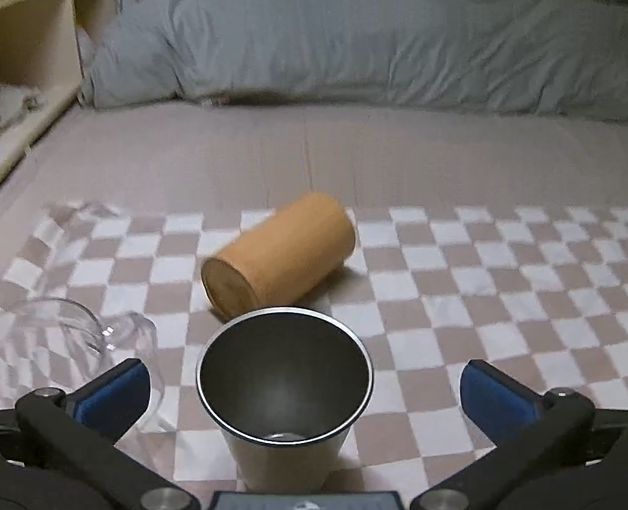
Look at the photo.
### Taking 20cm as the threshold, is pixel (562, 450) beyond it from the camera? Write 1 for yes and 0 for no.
0

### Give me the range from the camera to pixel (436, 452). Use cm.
roughly 29.2cm

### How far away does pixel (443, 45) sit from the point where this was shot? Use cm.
roughly 99.0cm

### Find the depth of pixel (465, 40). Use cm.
roughly 100.4cm

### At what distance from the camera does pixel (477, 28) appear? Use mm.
roughly 1026mm

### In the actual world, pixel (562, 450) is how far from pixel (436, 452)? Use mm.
roughly 238mm

